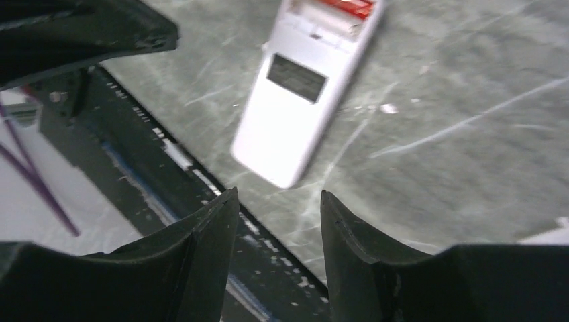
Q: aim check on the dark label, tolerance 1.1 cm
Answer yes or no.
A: no
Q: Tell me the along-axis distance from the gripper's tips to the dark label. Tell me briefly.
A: 7.1 cm from the fingertips.
